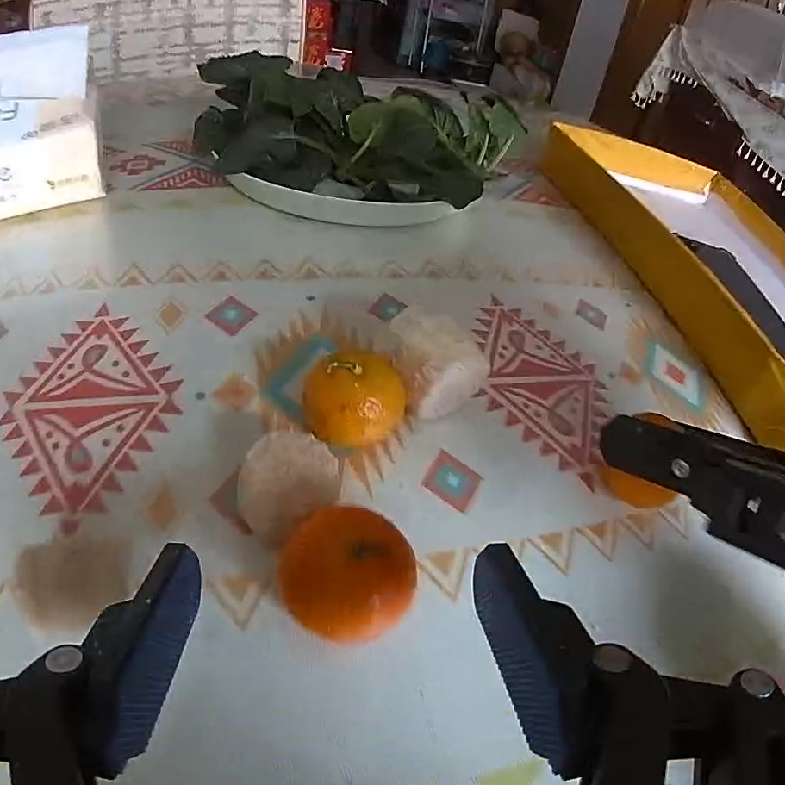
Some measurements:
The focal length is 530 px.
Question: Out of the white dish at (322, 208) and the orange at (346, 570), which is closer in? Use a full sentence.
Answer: Between the white dish at (322, 208) and the orange at (346, 570), the one closer to the camera is the orange.

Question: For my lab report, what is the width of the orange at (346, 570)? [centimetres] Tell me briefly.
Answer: The orange at (346, 570) has a width of 3.5 centimetres.

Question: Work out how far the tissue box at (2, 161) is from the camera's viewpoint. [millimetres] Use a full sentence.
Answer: The tissue box at (2, 161) lies at roughly 223 millimetres from the camera.

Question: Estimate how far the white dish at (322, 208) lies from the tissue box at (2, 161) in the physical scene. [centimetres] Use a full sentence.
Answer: Going straight from the tissue box at (2, 161) to the white dish at (322, 208) covers 18.2 centimetres.

